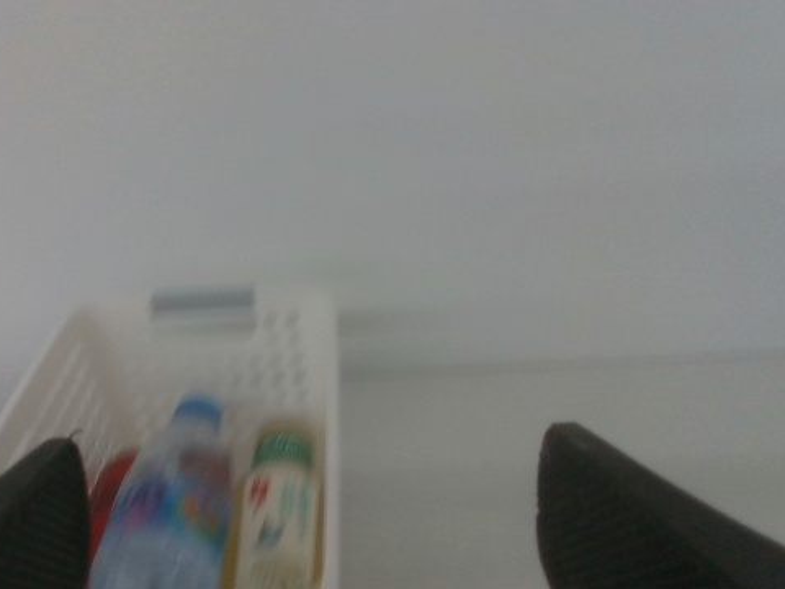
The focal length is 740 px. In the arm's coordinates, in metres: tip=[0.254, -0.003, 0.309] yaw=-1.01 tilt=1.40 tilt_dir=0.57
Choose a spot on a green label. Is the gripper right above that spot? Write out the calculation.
Green label: at (282, 508)
Where the gripper would land: below the picture
Gap right in the picture ≈ -0.021 m
Gap up in the picture ≈ 0.229 m
Picture right, in the arm's axes = (cos(yaw), sin(yaw)) = (cos(-1.01), sin(-1.01)) = (0.532, -0.847)
Picture up, in the arm's axes = (-sin(yaw), cos(yaw)) = (0.847, 0.532)
Move = gap right × picture right + gap up × picture up = -0.021 × (0.532, -0.847) + 0.229 × (0.847, 0.532) = (0.183, 0.140) m
Goal = tip + move = (0.254, -0.003) + (0.183, 0.140) = (0.437, 0.137) m
Length of the move = √(0.183² + 0.140²) = 0.230 m
Lined up (within 0.02 m)? 0.230 ≥ 0.02, so no
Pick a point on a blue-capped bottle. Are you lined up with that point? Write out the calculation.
Blue-capped bottle: at (175, 490)
Where the gripper would land: below the picture
Gap right in the picture ≈ -0.084 m
Gap up in the picture ≈ 0.233 m
Picture right, in the arm's axes = (cos(yaw), sin(yaw)) = (cos(-1.01), sin(-1.01)) = (0.532, -0.847)
Picture up, in the arm's axes = (-sin(yaw), cos(yaw)) = (0.847, 0.532)
Move = gap right × picture right + gap up × picture up = -0.084 × (0.532, -0.847) + 0.233 × (0.847, 0.532) = (0.153, 0.195) m
Goal = tip + move = (0.254, -0.003) + (0.153, 0.195) = (0.407, 0.192) m
Length of the move = √(0.153² + 0.195²) = 0.248 m
Lined up (within 0.02 m)? 0.248 ≥ 0.02, so no
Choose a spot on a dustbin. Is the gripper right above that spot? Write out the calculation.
Dustbin: at (306, 328)
Where the gripper would land: below the picture
Gap right in the picture ≈ -0.002 m
Gap up in the picture ≈ 0.345 m
Picture right, in the arm's axes = (cos(yaw), sin(yaw)) = (cos(-1.01), sin(-1.01)) = (0.532, -0.847)
Picture up, in the arm's axes = (-sin(yaw), cos(yaw)) = (0.847, 0.532)
Move = gap right × picture right + gap up × picture up = -0.002 × (0.532, -0.847) + 0.345 × (0.847, 0.532) = (0.291, 0.185) m
Goal = tip + move = (0.254, -0.003) + (0.291, 0.185) = (0.545, 0.182) m
Length of the move = √(0.291² + 0.185²) = 0.345 m
Lined up (within 0.02 m)? 0.345 ≥ 0.02, so no
